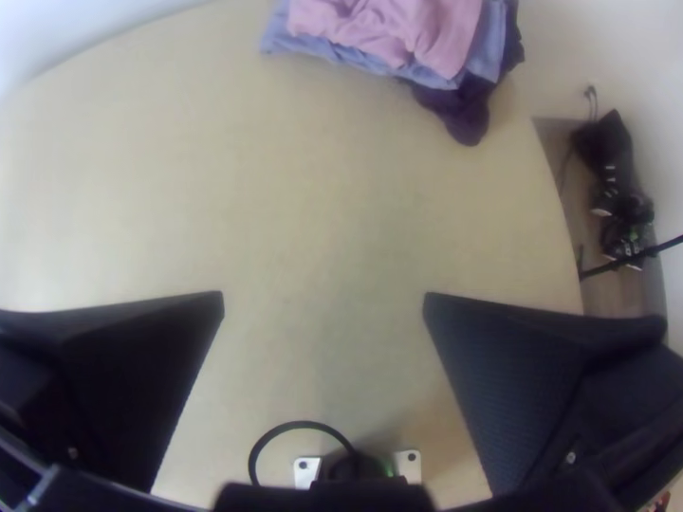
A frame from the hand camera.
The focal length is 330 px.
Checking: how far is the surface at 528,214 from my camera right now?
A: 55.1 cm
B: 99.3 cm
C: 30.6 cm
D: 178.8 cm
C
Depth reading at the surface at 541,295?
A: 28.8 cm
B: 42.4 cm
A
Given the surface at 291,159 and the surface at 573,197, return the one closer to the camera.
A: the surface at 291,159
B: the surface at 573,197
A
Find the depth of the surface at 326,410.
A: 47.1 cm
B: 27.5 cm
B
Tell me the distance from the viewpoint to the surface at 232,165.
A: 7.5 cm
B: 68.4 cm
C: 15.7 cm
D: 32.7 cm
D
